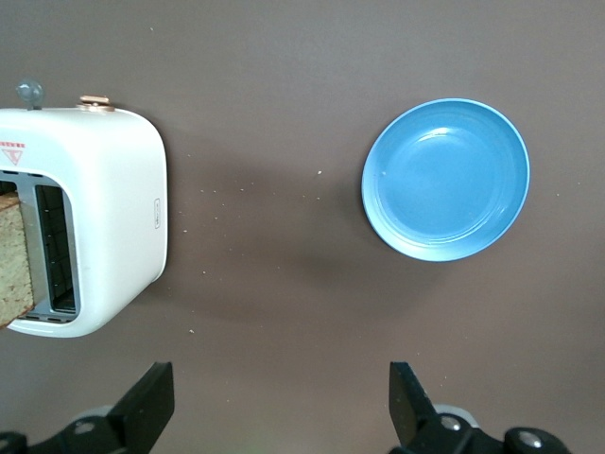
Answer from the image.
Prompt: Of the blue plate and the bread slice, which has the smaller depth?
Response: the bread slice

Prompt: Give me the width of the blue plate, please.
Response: around 196 mm

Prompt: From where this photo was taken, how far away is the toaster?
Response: around 317 mm

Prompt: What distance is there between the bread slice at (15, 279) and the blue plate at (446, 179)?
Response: around 473 mm

